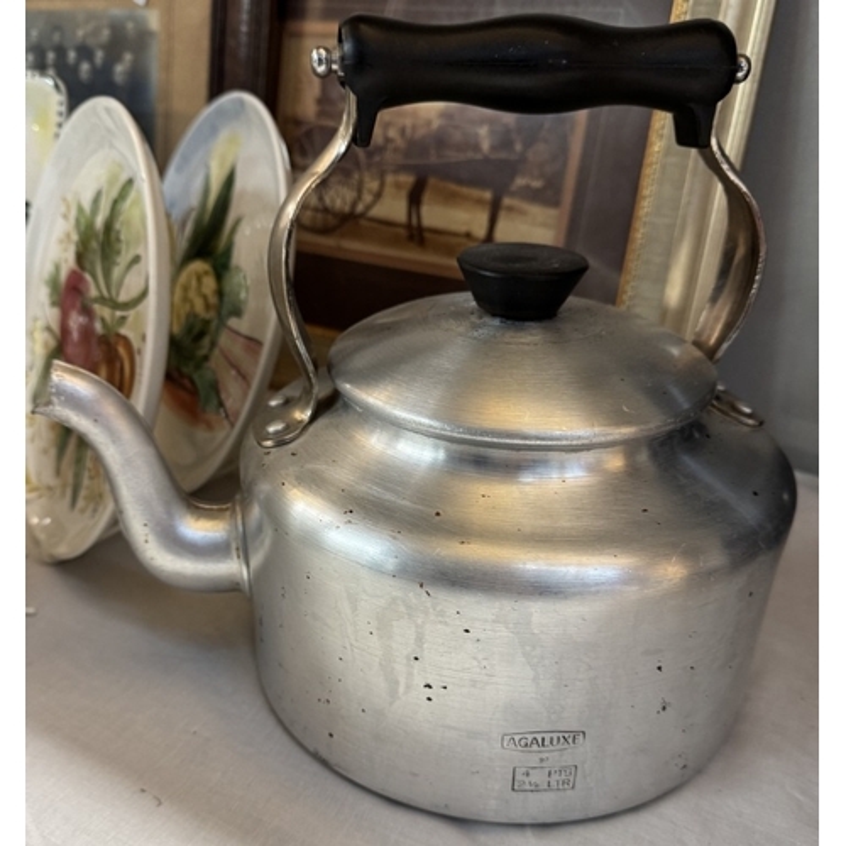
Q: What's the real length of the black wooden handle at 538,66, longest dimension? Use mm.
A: 128 mm
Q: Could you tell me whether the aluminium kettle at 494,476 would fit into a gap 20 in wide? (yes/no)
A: yes
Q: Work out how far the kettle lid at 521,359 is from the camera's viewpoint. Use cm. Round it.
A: 47 cm
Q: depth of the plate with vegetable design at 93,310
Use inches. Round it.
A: 24 in
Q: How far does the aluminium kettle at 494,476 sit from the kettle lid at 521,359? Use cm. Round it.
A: 4 cm
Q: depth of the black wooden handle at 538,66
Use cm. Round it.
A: 47 cm
